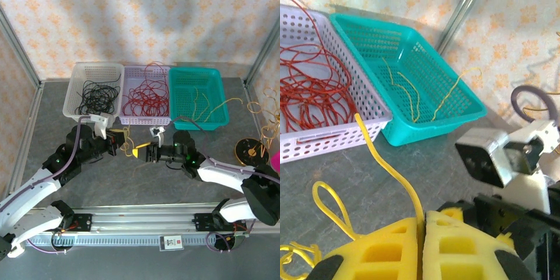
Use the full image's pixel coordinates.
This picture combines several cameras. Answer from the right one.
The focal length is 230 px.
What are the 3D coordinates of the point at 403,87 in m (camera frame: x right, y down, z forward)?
(-0.044, -0.144, 0.628)

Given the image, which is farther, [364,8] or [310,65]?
[364,8]

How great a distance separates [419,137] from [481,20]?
51.0cm

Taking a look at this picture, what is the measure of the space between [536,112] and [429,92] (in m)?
0.34

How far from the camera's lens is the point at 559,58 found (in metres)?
0.62

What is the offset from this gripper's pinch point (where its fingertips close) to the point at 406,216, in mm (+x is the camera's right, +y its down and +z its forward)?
(-25, 96, 297)

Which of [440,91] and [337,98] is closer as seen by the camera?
[337,98]

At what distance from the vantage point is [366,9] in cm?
59.8

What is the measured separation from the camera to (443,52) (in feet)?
2.87

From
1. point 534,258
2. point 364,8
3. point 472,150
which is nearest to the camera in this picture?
point 534,258

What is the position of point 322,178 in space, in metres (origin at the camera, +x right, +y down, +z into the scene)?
(-0.155, 0.062, 0.365)

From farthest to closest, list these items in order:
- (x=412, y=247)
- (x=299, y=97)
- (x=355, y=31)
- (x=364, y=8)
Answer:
(x=364, y=8) > (x=355, y=31) > (x=299, y=97) > (x=412, y=247)

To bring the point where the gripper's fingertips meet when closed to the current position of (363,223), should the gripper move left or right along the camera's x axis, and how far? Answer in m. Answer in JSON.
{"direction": "left", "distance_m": 0.088}

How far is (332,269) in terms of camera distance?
0.186ft

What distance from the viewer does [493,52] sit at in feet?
2.46

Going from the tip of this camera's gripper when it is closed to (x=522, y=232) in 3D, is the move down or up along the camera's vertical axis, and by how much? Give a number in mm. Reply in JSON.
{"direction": "down", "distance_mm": 26}

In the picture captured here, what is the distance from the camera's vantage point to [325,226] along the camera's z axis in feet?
1.06

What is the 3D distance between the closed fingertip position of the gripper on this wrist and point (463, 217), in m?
0.11

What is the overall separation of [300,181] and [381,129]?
0.607 ft

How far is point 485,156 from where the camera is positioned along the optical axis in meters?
0.17

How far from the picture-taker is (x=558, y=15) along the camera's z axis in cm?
60.3

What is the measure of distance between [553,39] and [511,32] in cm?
12.5

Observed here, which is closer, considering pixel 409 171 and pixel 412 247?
pixel 412 247

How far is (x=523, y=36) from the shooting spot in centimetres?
67.4

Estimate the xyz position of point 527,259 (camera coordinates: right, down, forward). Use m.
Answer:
(0.063, 0.070, 0.132)

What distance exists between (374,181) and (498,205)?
262 millimetres
